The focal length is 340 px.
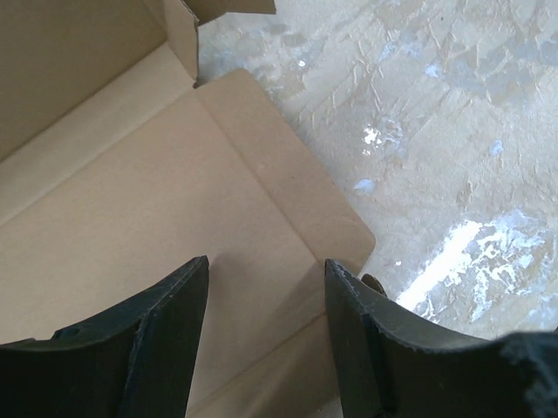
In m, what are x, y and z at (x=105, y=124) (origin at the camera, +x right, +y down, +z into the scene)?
(-0.095, -0.046, 0.179)

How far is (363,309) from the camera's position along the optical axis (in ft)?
0.30

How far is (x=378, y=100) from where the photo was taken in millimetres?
182

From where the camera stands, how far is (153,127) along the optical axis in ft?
0.58

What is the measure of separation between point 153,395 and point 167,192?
0.337 ft

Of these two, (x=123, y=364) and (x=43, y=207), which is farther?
(x=43, y=207)

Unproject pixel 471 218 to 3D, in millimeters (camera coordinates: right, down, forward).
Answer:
(91, 3, 165)

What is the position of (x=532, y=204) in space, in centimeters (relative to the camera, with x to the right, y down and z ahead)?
(12.1, -0.4, 16.5)

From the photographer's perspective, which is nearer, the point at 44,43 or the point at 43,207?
the point at 44,43

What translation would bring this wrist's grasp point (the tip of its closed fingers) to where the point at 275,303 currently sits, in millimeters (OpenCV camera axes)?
(4, 16, 3)

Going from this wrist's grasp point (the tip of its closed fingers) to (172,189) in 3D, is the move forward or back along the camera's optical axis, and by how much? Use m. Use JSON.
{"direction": "forward", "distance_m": 0.019}

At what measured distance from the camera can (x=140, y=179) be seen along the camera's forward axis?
0.17 m

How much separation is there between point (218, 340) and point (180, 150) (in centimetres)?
9.4

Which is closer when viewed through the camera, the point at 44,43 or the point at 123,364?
the point at 123,364

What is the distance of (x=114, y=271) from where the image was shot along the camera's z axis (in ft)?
0.53

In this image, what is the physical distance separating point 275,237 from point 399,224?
6.2 centimetres

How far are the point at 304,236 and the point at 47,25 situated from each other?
0.470 feet

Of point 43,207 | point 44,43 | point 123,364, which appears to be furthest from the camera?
point 43,207

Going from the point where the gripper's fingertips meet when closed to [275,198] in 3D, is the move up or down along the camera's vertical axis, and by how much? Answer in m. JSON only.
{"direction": "up", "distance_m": 0.031}

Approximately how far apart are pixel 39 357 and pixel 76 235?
142 mm

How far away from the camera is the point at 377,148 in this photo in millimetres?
176

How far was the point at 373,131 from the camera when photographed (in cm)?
17.8

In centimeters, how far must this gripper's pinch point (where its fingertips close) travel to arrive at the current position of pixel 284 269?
1.0

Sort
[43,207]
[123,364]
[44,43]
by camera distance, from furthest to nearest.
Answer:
[43,207]
[44,43]
[123,364]

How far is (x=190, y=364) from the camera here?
119 millimetres

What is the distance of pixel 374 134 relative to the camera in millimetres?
178

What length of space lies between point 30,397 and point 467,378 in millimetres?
60
